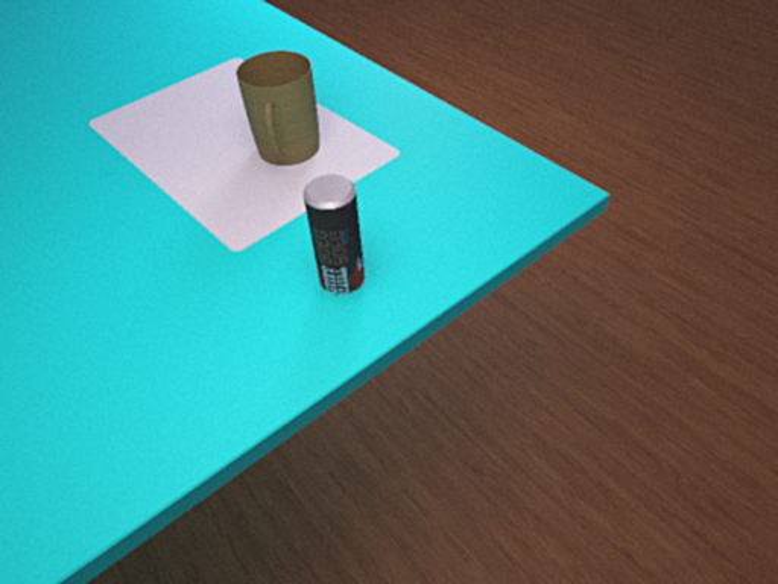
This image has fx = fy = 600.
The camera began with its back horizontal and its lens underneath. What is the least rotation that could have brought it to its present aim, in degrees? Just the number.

42

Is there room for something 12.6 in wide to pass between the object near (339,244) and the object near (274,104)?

no

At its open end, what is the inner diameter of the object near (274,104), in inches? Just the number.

3.8

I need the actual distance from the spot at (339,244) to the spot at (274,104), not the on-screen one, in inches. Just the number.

10.4

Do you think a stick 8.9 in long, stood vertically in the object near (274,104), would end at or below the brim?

no

